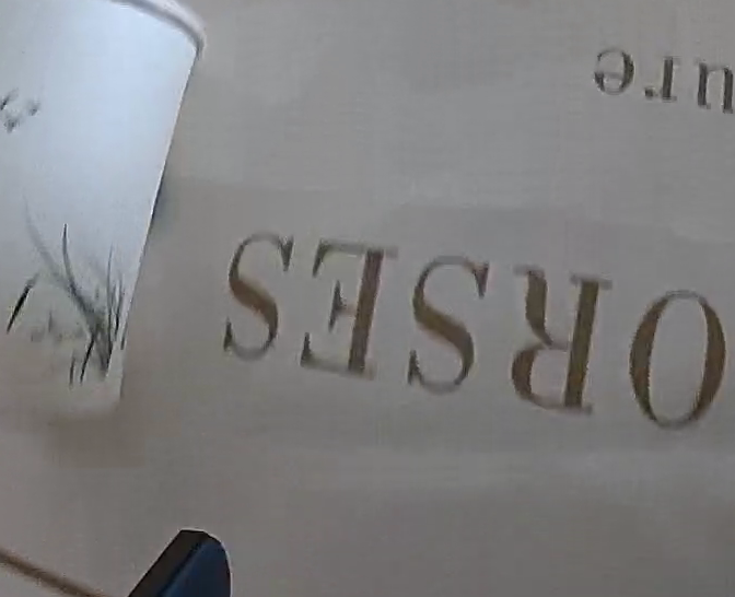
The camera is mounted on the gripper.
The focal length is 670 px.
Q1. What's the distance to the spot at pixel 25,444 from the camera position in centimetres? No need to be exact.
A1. It's about 17 cm away.

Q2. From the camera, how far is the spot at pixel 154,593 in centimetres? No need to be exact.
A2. It's 9 cm away.

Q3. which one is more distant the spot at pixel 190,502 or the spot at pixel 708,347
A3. The spot at pixel 190,502 is farther.

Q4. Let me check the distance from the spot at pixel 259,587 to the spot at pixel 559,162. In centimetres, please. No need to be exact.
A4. They're about 12 cm apart.

